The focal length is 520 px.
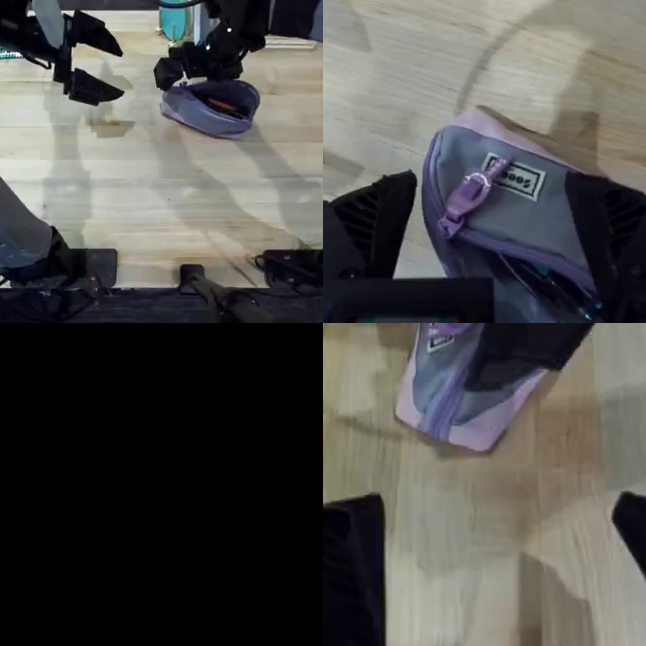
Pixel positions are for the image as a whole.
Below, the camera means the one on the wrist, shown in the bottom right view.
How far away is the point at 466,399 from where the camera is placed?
31.3cm

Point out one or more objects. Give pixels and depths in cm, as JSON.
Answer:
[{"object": "bag", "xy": [465, 402], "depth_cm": 31.5}]

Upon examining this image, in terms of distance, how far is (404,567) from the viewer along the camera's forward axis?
31.9cm

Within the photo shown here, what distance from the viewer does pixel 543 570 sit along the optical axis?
33.5 cm

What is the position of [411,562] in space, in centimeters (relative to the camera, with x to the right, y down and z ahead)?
(-4.6, 4.8, 32.1)

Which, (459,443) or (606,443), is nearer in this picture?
(459,443)

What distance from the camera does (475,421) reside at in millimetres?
334

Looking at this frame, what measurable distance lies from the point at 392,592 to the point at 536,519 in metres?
0.104

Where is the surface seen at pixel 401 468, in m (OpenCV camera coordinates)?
(-0.055, -0.011, 0.343)

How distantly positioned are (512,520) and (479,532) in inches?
0.90

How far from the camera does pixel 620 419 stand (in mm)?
387

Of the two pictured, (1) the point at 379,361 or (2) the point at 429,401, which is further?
(1) the point at 379,361

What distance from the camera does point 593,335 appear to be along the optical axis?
1.350ft

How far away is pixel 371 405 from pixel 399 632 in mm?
155

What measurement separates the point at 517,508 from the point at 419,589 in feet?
0.274

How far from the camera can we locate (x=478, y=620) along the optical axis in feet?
1.038

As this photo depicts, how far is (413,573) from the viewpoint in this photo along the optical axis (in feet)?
1.046

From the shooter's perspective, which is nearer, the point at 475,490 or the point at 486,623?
the point at 486,623
